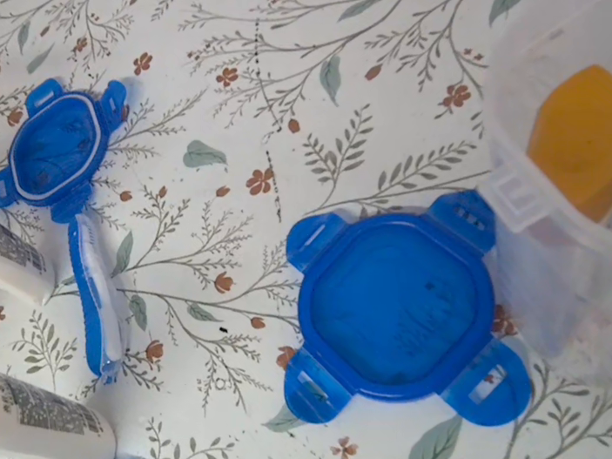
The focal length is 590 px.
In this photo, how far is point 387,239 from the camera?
309 millimetres

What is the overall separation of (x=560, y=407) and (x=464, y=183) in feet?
0.349

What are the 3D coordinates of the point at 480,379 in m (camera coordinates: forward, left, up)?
(0.273, -0.071, -0.062)

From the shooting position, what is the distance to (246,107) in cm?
37.6

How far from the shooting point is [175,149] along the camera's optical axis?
37.8 cm

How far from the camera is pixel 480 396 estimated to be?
10.66 inches

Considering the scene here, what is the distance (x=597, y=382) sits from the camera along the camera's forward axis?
0.265m

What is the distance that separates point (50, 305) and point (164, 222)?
0.301 feet

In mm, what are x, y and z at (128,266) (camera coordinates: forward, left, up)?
(350, 112, -22)

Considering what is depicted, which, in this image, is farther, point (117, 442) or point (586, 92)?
point (117, 442)

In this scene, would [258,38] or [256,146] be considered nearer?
[256,146]

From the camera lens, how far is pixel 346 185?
33.4 cm

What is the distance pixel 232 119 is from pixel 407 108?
0.104 m

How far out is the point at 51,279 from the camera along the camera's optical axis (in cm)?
35.2

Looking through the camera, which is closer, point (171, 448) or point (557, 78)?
point (557, 78)

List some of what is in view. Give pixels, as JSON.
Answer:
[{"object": "upright jar", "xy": [583, 278]}]

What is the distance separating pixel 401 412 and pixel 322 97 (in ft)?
0.576

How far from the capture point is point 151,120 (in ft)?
1.297
